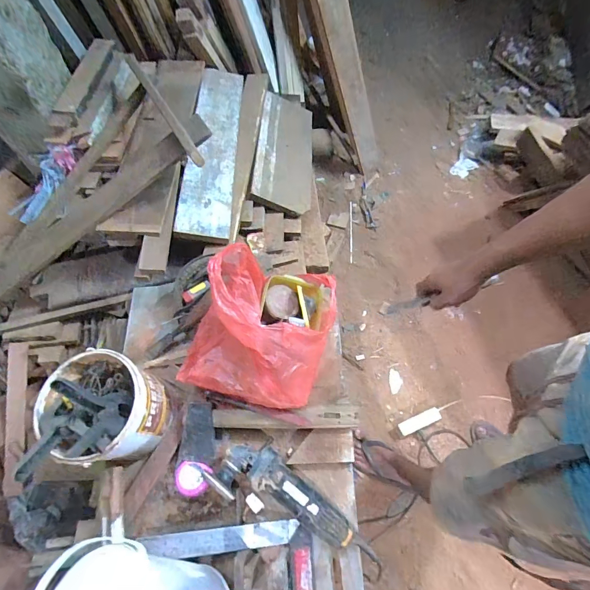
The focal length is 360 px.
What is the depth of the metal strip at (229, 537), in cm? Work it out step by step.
Endpoints: (146, 550), (295, 532)
Real size ≈ 26.3 cm
Size in the image = √((295 − 146)² + (550 − 532)²) = 150 px
Distance = focal length × real size / size in the image = 360 × 26.3 / 150 = 63.1 cm
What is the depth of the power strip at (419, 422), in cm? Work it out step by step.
Endpoints: (399, 431), (440, 411)
Real size ≈ 15.7 cm
Size in the image = √((440 − 399)² + (431 − 411)²) = 46 px
Distance = focal length × real size / size in the image = 360 × 15.7 / 46 = 122.9 cm
